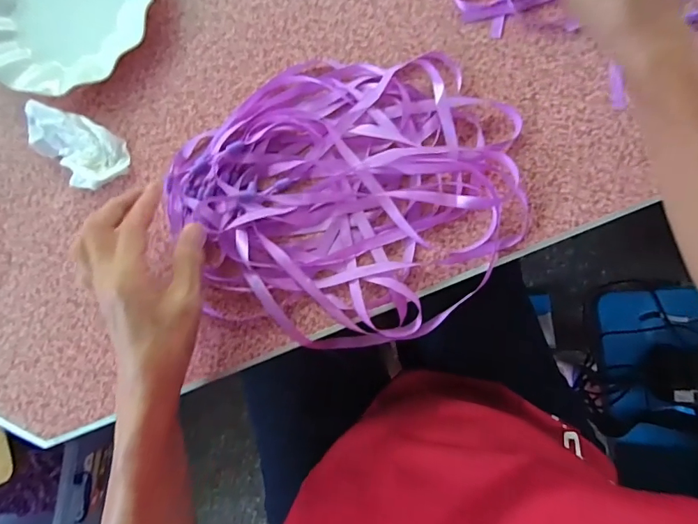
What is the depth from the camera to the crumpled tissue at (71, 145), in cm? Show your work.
Edges: (24, 110), (129, 167)
Actual size across the line of sight ≈ 11.2 cm
Size in the image = √((129 - 24)² + (167 - 110)²) = 119 px
Focal length ≈ 430 px
Distance = focal length × actual size / size in the image = 430 × 11.2 / 119 = 40.5 cm
